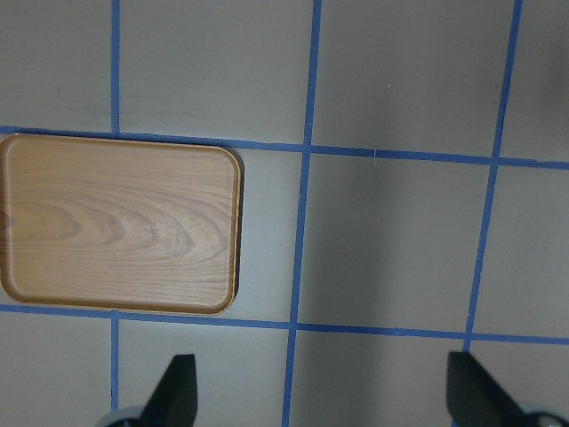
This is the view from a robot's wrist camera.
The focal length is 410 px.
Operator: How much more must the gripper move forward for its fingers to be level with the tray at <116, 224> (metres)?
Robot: 0.377 m
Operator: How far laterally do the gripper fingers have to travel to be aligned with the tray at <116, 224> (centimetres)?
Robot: 23.5 cm left
